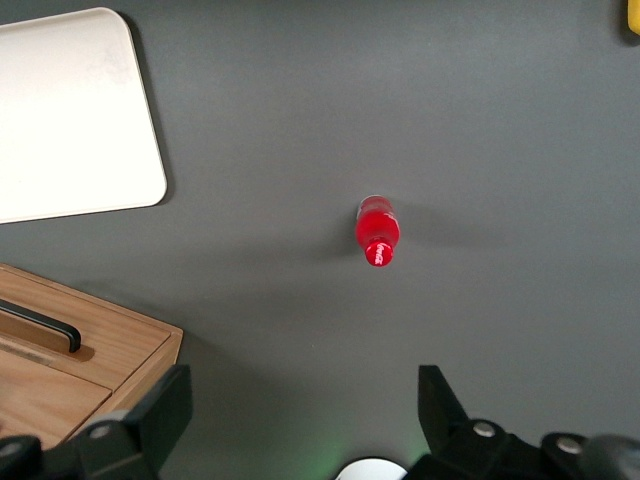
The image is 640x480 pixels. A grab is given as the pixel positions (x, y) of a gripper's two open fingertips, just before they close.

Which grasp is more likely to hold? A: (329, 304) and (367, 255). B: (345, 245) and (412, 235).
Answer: B

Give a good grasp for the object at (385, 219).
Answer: [[353, 243], [403, 234]]

